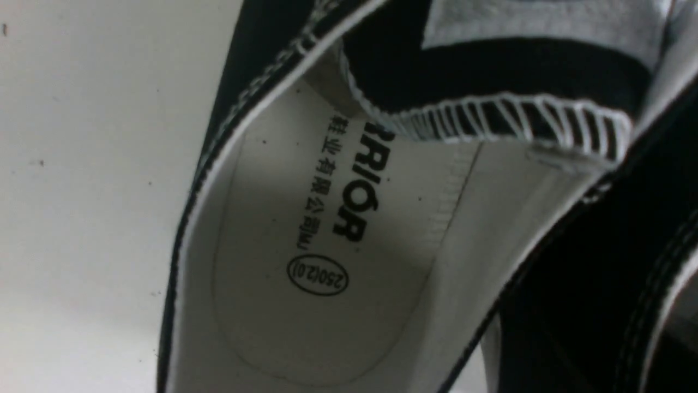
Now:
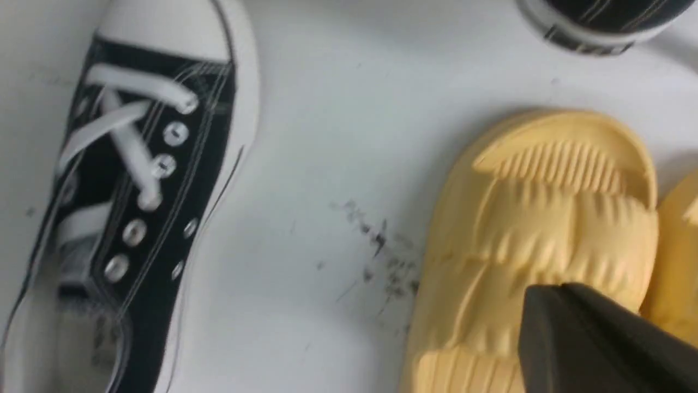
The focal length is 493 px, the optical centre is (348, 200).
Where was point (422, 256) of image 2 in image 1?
out of view
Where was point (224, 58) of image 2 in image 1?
out of view
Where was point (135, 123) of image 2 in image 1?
out of view
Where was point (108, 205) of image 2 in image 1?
out of view
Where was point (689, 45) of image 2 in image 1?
out of view
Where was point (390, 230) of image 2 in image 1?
out of view
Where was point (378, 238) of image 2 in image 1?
out of view
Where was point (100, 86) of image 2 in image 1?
out of view
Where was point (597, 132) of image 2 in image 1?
out of view
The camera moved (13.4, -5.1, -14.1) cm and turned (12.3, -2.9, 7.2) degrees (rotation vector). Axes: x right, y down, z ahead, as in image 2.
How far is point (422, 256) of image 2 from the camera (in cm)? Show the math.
In image 1: out of view, so can't triangulate
Estimated depth ~ 27.6 cm
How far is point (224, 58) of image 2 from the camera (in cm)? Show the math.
In image 1: out of view, so can't triangulate
Estimated depth ~ 24.1 cm
